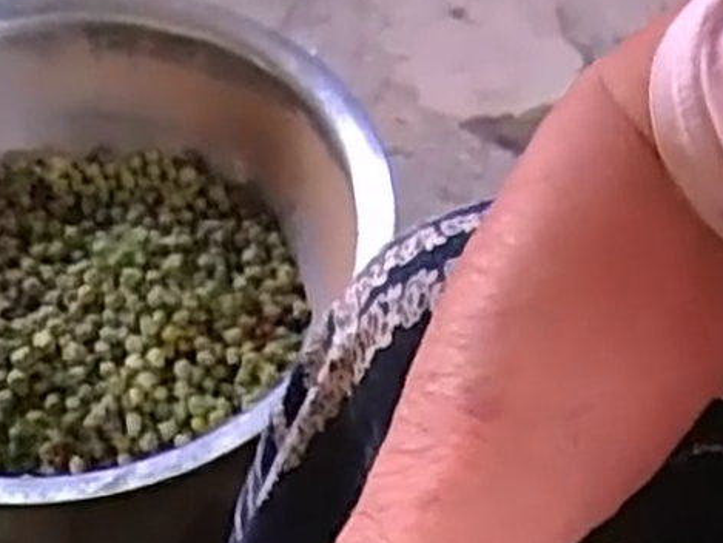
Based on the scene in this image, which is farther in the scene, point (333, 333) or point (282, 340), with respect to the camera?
point (282, 340)

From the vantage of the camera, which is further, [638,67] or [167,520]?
[167,520]

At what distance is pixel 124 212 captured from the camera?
918 millimetres

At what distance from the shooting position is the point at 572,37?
1137 mm

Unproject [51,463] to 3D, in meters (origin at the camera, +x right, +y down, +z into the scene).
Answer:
(-0.216, 0.133, 0.775)

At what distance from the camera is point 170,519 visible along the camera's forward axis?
81.0cm

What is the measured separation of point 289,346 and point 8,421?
0.690 feet

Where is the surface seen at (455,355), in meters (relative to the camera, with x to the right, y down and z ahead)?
(0.024, 0.022, 0.296)

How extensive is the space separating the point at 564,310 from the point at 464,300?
27 mm

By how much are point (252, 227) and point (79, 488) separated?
33.2 centimetres

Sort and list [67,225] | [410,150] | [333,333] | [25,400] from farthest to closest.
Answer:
[410,150]
[67,225]
[25,400]
[333,333]

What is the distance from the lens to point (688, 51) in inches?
12.13

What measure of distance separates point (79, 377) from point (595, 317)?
57.1cm

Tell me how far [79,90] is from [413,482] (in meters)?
0.727

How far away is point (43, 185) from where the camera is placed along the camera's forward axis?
3.069 feet

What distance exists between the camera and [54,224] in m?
0.901

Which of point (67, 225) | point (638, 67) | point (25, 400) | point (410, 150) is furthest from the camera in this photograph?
point (410, 150)

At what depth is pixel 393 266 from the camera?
1.257 ft

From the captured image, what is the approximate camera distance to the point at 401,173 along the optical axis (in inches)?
39.91

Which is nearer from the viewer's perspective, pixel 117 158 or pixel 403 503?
pixel 403 503

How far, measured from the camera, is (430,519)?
0.871 ft

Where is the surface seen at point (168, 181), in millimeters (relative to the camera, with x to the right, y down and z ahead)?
(-159, -73, 946)

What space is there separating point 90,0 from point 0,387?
313 millimetres
